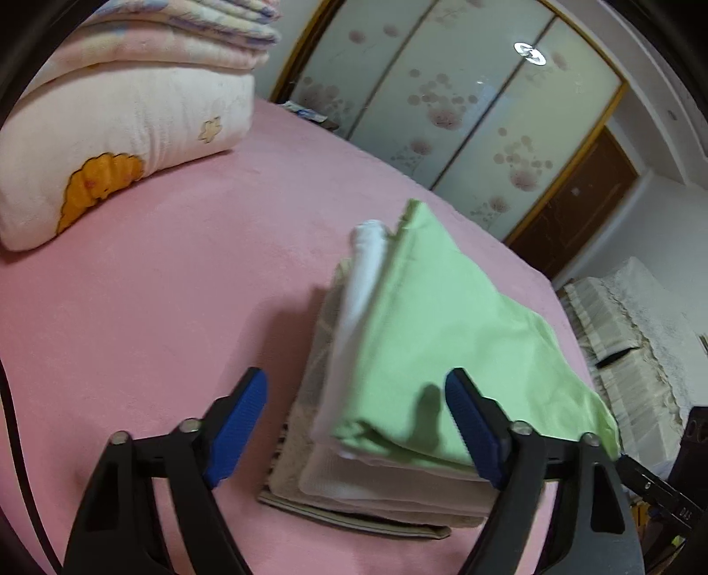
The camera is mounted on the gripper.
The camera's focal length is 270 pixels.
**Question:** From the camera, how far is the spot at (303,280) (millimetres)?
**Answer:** 410

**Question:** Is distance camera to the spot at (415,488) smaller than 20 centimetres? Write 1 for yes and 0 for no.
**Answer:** 1

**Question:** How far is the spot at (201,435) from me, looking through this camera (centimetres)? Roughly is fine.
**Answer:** 7

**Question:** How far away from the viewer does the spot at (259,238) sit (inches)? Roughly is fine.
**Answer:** 17

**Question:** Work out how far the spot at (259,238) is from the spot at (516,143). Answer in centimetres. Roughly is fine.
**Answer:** 189

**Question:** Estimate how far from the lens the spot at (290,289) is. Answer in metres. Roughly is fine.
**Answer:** 0.39

